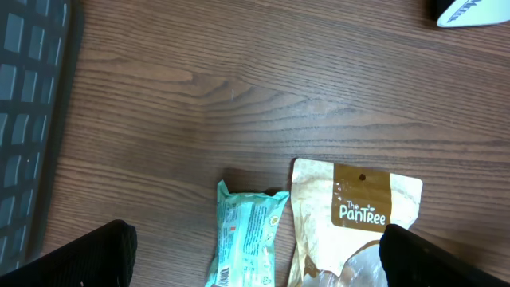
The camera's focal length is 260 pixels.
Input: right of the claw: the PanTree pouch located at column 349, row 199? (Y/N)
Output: Y.
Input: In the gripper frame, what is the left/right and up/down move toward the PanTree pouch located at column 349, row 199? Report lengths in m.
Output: 0.100 to the right, 0.101 down
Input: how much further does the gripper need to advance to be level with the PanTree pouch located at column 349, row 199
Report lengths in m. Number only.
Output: 0.150
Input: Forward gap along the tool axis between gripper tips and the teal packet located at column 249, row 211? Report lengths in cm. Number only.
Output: 13.8
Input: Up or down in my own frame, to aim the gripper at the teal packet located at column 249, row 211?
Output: down
